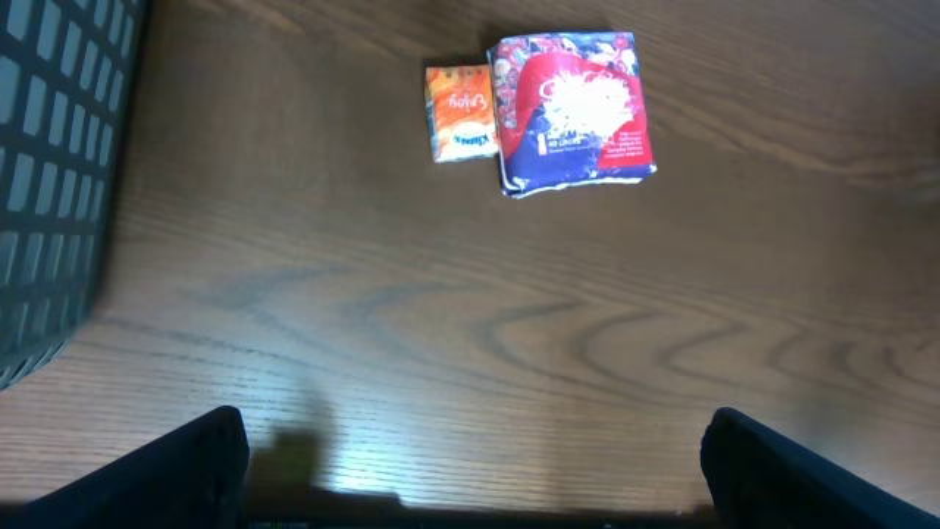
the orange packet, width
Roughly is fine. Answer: 54 millimeters
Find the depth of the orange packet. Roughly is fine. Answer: 389 millimeters
